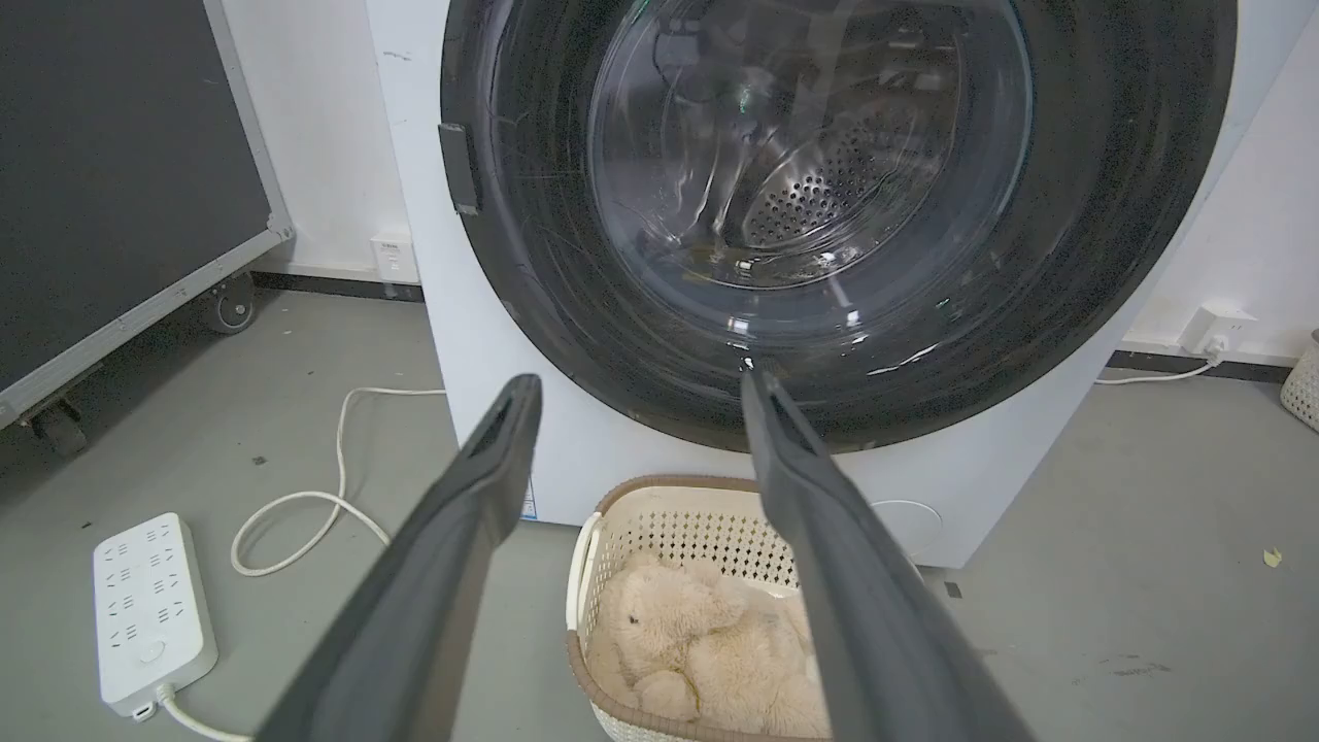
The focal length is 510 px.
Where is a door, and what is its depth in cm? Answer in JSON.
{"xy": [576, 289], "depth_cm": 40.6}
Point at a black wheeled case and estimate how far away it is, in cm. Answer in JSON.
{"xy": [125, 186], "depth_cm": 71.6}
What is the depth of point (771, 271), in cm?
45.7
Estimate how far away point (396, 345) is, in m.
0.995
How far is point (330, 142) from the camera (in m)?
0.948
